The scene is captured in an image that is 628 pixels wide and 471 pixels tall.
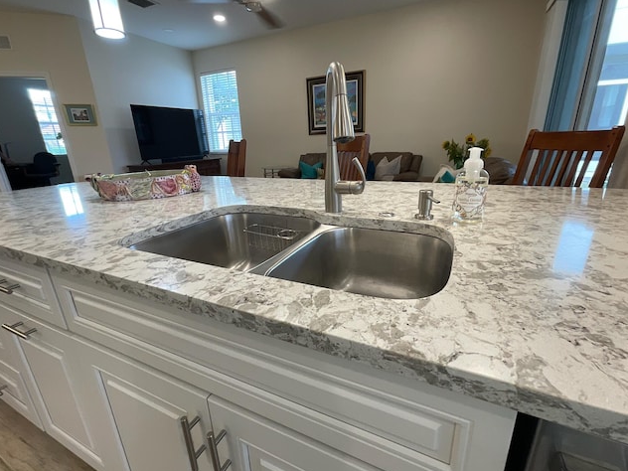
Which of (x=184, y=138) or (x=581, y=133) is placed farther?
(x=184, y=138)

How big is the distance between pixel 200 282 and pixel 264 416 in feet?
0.88

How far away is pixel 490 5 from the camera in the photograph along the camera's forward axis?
138 inches

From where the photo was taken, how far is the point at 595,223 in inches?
31.0

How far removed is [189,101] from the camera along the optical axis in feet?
17.7

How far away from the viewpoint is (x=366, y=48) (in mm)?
4188

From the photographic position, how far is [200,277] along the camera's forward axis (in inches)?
22.2

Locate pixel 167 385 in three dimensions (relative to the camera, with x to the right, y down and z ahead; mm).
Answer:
(-319, 326, 641)

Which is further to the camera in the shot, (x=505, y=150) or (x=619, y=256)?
(x=505, y=150)

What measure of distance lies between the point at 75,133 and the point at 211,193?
3811 millimetres

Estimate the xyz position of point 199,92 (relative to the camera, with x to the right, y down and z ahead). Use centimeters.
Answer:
(-214, -265, 550)

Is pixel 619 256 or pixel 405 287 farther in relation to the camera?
pixel 405 287

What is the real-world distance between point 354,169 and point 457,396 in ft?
5.90

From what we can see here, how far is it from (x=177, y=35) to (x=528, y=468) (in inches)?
225

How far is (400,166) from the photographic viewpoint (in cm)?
418

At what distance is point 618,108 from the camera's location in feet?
6.63

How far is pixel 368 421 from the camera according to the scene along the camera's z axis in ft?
1.42

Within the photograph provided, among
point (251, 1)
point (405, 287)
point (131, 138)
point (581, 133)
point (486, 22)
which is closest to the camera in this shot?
point (405, 287)

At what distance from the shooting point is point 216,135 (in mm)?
5688

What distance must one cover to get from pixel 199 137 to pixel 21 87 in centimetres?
387

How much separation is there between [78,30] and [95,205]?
3.95 m

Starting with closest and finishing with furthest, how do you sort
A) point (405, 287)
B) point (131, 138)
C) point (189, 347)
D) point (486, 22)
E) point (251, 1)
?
point (189, 347) < point (405, 287) < point (251, 1) < point (486, 22) < point (131, 138)

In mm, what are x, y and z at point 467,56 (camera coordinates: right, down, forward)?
(1929, -2254, 3732)
